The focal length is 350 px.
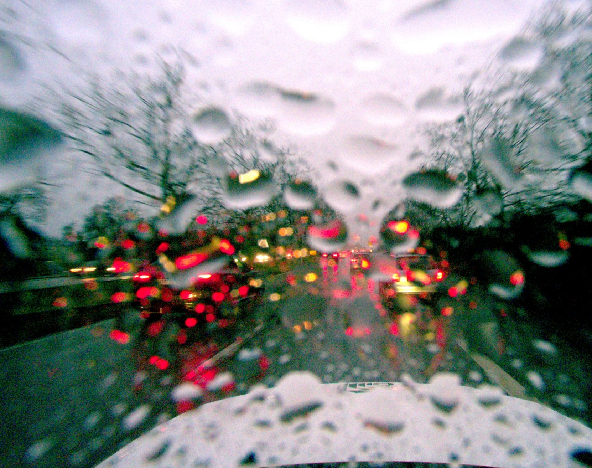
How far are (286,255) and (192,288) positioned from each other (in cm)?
3570

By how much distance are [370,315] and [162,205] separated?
14.5 metres

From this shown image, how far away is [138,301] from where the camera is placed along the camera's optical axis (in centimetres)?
721

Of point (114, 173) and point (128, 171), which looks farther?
point (114, 173)

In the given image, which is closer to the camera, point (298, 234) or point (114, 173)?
point (114, 173)

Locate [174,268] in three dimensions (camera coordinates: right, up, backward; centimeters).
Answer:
(-229, -68, -733)

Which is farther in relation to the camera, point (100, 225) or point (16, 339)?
point (100, 225)

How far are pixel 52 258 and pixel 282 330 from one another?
7680cm

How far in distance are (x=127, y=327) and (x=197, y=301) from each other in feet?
4.62

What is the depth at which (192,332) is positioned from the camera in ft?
23.3

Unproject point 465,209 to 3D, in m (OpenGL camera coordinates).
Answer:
(16.09, 2.37, -30.51)

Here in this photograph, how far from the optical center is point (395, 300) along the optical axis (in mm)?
8985

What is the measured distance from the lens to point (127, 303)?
716cm

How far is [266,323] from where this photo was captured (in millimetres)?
7404

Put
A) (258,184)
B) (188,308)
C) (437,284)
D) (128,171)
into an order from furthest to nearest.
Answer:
(258,184), (128,171), (437,284), (188,308)

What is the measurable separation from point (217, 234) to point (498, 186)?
27.9m

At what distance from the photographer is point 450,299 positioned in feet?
28.5

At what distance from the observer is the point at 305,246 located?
168ft

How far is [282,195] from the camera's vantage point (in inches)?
1303

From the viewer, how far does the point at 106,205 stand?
2105 inches

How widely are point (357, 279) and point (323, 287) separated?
26376 mm

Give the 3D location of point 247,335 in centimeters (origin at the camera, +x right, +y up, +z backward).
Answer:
(-83, -182, -643)

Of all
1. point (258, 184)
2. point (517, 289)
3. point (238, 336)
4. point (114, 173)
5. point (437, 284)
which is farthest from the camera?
point (258, 184)
